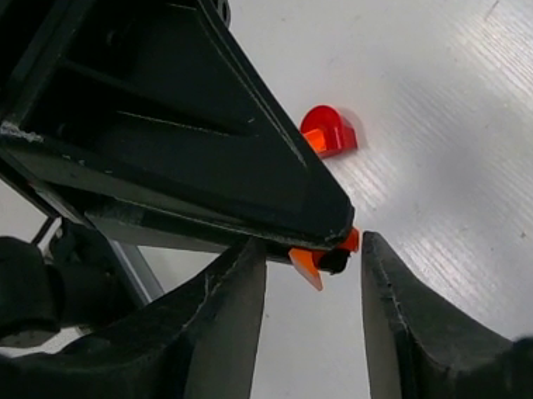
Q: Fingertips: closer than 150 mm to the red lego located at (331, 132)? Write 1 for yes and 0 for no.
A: 0
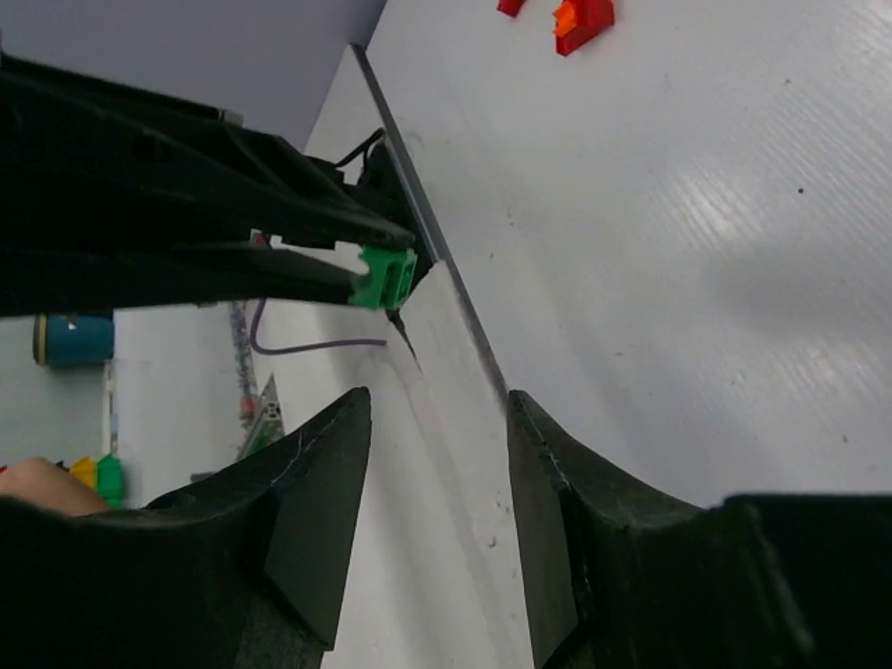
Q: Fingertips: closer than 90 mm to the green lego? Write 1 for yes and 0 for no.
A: 1
